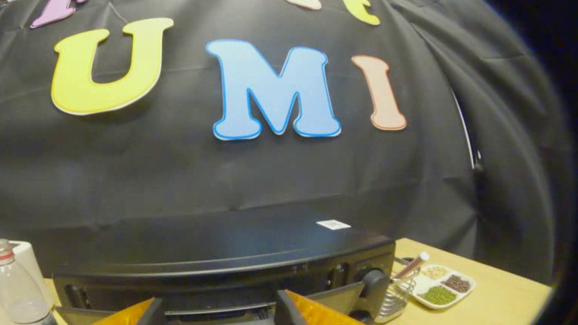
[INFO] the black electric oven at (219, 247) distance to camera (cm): 23
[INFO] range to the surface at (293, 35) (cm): 71
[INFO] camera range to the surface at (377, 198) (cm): 74
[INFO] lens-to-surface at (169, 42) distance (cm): 53
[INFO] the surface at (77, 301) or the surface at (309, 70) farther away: surface at (309, 70)
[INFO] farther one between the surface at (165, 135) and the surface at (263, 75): surface at (263, 75)
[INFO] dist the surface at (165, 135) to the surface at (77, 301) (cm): 46
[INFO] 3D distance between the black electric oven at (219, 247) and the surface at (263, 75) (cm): 55
